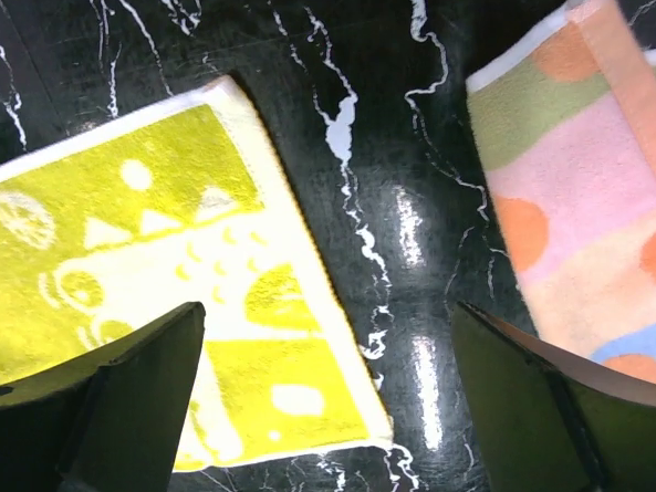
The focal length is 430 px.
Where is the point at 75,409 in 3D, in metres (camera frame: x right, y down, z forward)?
(-0.044, 0.029, 0.074)

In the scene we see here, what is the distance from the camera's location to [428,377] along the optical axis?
25.5 centimetres

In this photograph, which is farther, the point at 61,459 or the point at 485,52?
the point at 485,52

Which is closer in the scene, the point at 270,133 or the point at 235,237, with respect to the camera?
the point at 270,133

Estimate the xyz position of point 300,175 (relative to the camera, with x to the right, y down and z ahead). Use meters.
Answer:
(-0.013, -0.032, 0.199)

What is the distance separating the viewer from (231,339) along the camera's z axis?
0.825 ft

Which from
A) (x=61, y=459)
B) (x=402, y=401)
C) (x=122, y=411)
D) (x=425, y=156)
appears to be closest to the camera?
(x=61, y=459)

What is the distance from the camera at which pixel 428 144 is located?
0.610 feet

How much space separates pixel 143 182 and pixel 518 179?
0.550 feet

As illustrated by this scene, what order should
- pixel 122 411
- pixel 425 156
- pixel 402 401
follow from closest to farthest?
pixel 122 411
pixel 425 156
pixel 402 401

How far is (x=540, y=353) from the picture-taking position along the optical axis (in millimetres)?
96

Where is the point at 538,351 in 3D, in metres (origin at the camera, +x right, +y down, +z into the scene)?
(0.048, 0.024, 0.097)

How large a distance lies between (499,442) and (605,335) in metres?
0.148

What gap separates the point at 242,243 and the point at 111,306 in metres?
0.093

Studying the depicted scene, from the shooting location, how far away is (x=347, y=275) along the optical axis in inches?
8.81

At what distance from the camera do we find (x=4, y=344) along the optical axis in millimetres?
271

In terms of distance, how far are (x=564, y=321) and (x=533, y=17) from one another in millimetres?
139

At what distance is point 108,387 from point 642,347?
247 millimetres

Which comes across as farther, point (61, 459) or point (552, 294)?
point (552, 294)

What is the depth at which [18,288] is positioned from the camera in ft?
0.807

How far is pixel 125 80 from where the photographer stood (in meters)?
0.184

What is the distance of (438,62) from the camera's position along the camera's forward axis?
170 mm

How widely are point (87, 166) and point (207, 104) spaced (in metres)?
0.069
